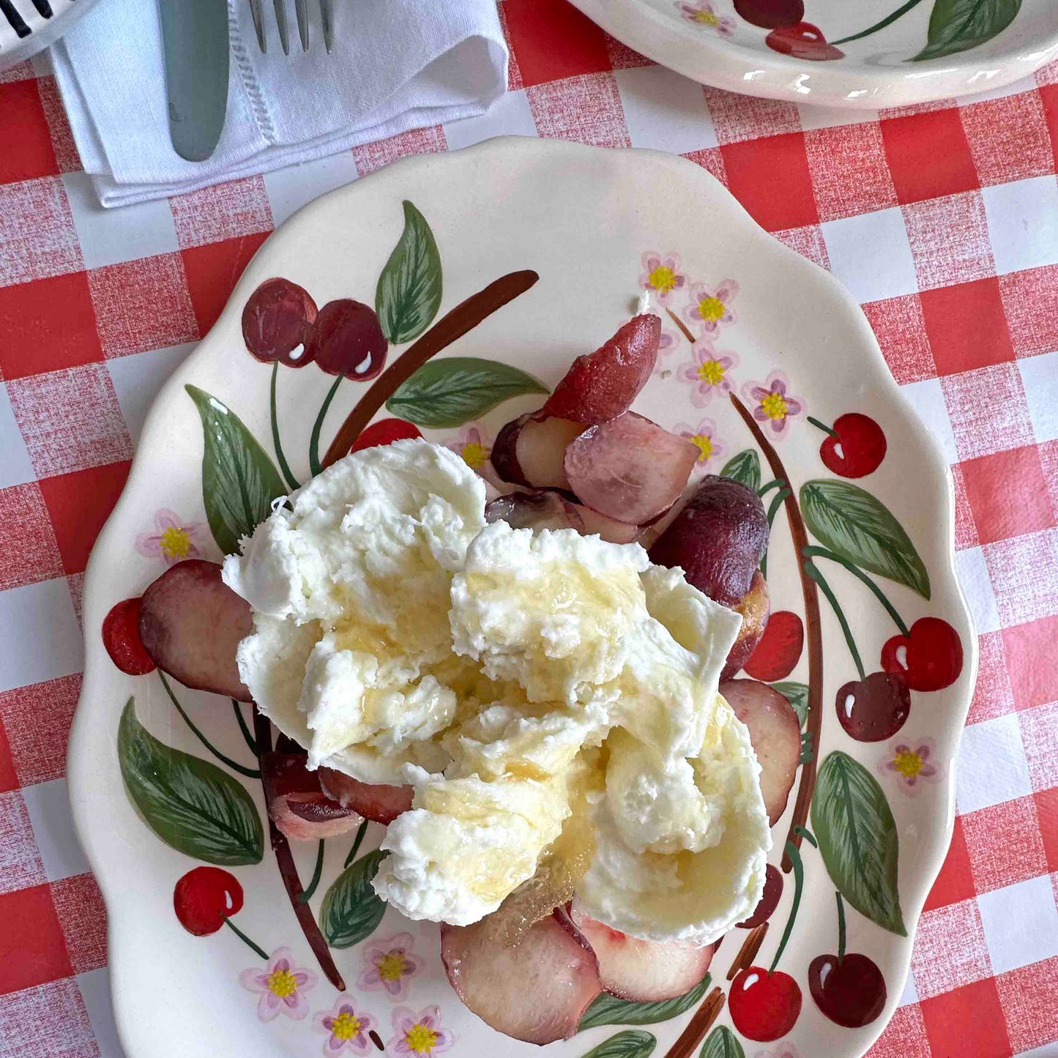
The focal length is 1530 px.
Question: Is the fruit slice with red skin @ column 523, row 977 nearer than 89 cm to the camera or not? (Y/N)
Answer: Y

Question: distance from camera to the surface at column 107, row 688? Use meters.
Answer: 0.468 m

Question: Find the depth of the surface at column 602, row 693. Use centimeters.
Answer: 41.5 cm

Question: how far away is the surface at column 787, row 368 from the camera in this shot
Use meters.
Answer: 0.506 m

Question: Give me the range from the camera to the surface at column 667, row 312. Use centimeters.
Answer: 50.2 cm

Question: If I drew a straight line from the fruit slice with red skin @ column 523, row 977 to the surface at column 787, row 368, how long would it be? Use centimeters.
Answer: 21.3 cm

